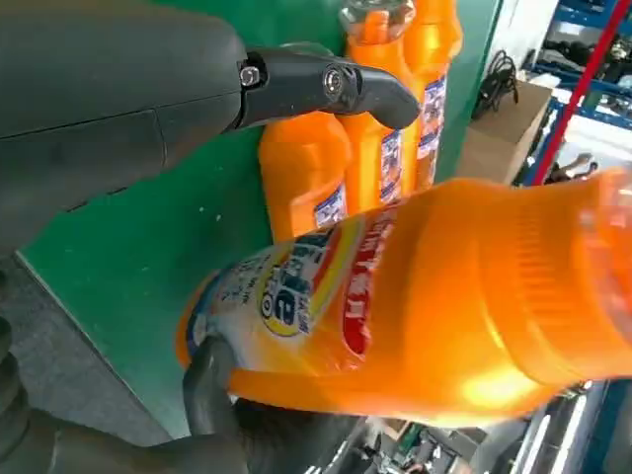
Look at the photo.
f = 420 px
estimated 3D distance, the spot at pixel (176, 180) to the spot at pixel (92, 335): 12.7 cm
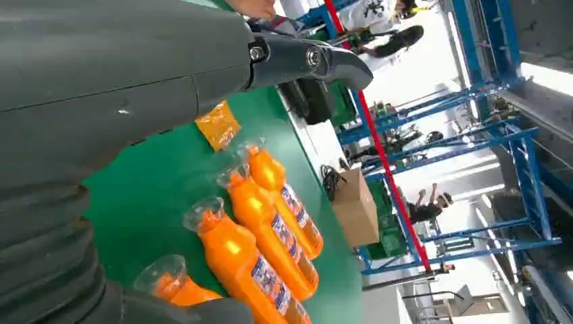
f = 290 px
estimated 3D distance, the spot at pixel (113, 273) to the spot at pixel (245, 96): 47.7 cm
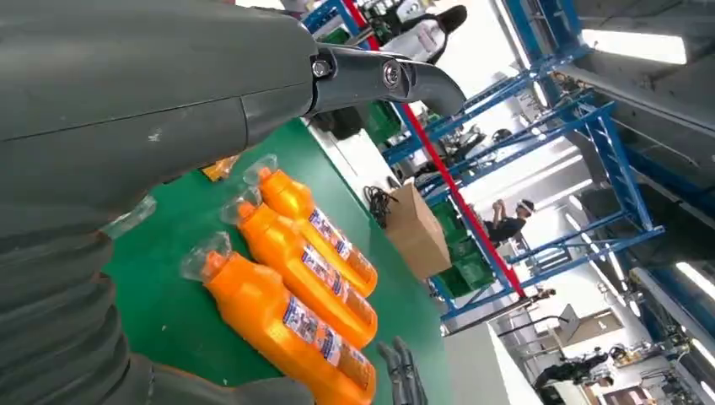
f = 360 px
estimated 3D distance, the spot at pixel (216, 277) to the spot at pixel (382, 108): 181.1 cm
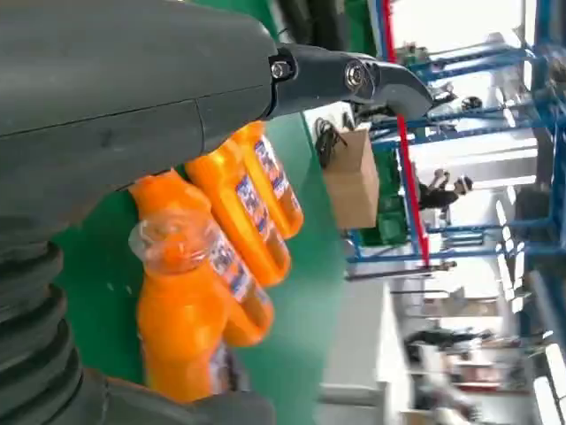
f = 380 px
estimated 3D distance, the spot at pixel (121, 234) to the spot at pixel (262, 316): 19.5 cm
